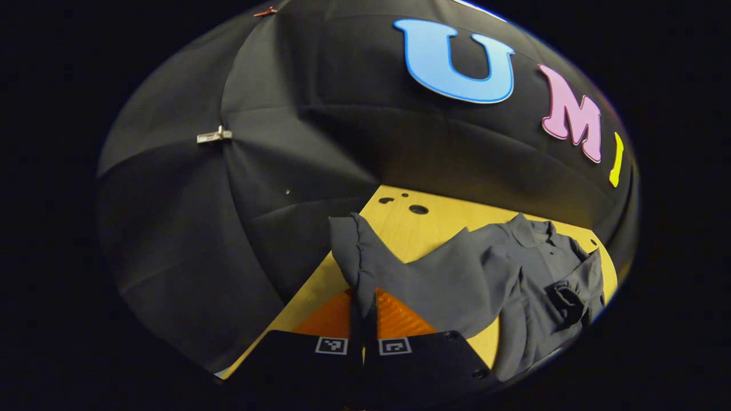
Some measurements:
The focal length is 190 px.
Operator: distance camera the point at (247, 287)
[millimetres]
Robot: 469 mm.
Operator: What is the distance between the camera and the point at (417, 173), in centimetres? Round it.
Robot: 53 cm.
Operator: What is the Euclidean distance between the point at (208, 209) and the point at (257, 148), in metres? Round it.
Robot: 0.23 m.
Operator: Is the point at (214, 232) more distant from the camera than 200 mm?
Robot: Yes.
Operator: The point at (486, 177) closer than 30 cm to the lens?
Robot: No.
